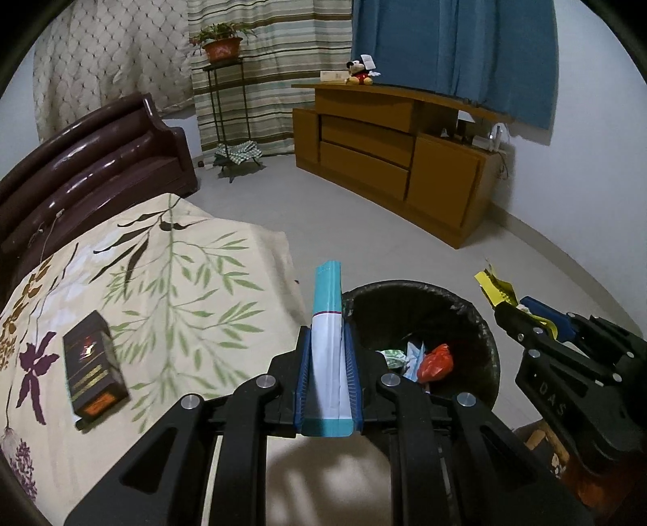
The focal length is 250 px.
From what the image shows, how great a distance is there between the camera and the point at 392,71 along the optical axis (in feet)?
4.038

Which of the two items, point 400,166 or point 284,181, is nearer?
point 400,166

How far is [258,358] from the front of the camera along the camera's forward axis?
0.151m

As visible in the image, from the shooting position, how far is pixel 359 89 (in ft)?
3.170

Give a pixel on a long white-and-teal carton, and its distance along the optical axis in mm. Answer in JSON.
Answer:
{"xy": [326, 324], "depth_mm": 113}

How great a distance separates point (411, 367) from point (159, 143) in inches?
82.97

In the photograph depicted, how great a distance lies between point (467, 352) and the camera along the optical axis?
0.960 feet

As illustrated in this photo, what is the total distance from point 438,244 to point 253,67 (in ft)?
6.289

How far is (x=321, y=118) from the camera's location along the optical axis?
134.8cm

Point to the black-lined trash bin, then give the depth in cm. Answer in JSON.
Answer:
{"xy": [473, 320], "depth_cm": 28.6}

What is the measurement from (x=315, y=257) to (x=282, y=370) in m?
1.027

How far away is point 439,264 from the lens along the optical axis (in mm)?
1062

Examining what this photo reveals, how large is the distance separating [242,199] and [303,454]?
63.37 inches

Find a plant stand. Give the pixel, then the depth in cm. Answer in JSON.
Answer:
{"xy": [217, 108], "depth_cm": 154.6}

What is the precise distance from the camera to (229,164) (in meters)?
1.704

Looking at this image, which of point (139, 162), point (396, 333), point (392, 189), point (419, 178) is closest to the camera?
point (396, 333)

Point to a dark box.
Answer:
(91, 362)

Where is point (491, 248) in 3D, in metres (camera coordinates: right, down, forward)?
(0.899, -0.127, 1.138)

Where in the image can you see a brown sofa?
(92, 170)

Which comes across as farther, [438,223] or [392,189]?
[392,189]

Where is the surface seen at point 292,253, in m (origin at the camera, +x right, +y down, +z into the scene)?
(-0.157, -0.086, 1.129)

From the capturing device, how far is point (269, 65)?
144.1 centimetres

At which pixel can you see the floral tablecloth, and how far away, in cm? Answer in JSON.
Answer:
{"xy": [181, 263], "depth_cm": 22.0}
